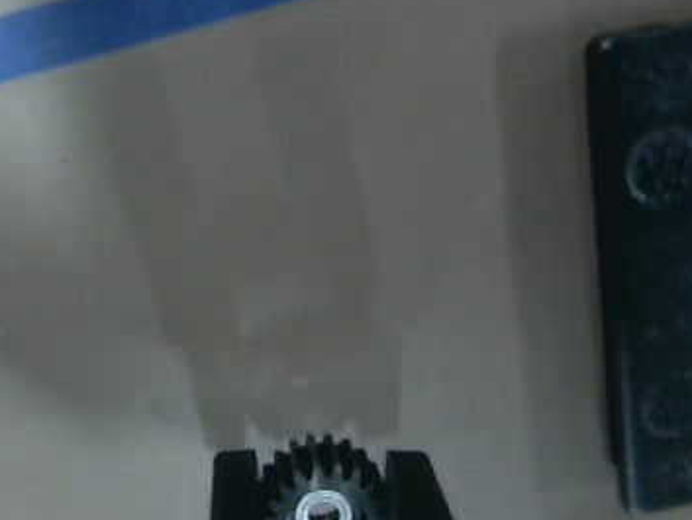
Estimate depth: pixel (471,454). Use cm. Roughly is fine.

18 centimeters

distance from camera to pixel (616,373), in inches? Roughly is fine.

7 inches

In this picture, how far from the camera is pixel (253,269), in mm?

157 millimeters

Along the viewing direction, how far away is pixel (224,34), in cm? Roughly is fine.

14 centimeters

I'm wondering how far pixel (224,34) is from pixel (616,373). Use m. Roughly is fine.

0.09 meters

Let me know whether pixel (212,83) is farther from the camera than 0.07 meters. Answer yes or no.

Yes

